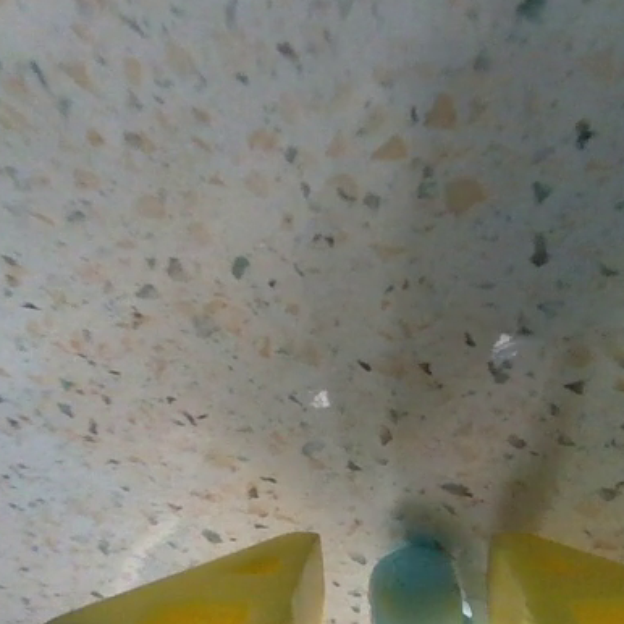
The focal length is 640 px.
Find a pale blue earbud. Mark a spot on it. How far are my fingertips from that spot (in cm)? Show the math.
Where the fingertips would meet: pixel (404, 564), depth ≈ 9.3 cm
Pale blue earbud: pixel (421, 605), depth ≈ 9.2 cm
Forward = object depth − fingertip depth = 9.2 − 9.3 = -0.1 cm
Right of the fingertips ≈ 0.2 cm
Down from the fingertips ≈ 0.5 cm
Straight-line distance = √(forward² + right² + down²) = √((-0.1)² + 0.2² + 0.5²) = 0.5 cm
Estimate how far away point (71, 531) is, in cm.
12.6
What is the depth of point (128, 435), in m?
0.104
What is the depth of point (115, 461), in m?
0.109
